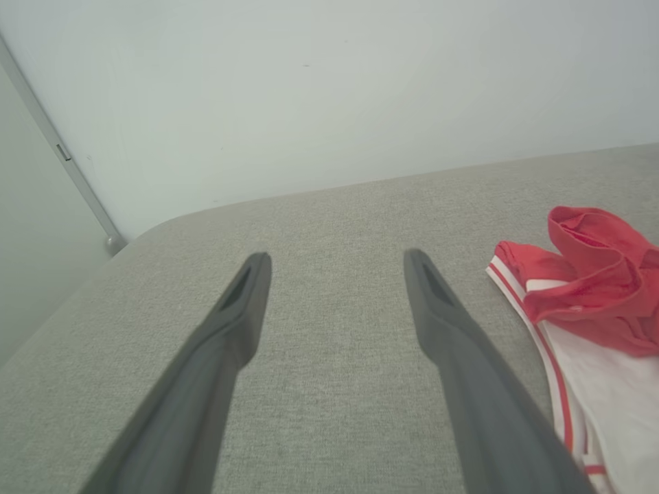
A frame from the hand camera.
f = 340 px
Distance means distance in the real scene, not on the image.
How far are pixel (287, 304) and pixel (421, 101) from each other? That's roughly 19.2 in.
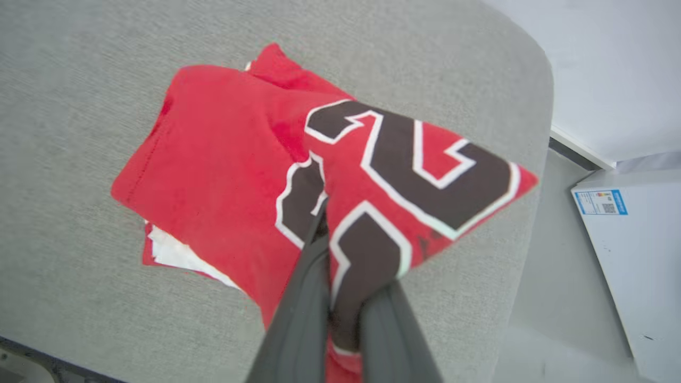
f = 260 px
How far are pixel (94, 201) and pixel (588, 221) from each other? That's roughly 46.8 in.
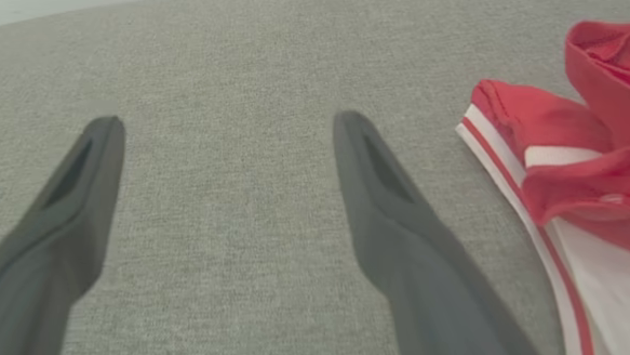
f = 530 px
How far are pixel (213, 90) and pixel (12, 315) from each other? That's roughly 10.2 in.
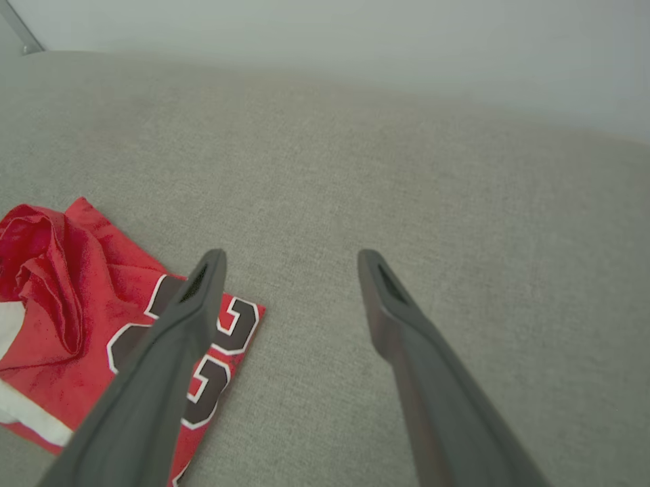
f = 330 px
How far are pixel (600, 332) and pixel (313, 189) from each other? That's roughly 9.4 in.
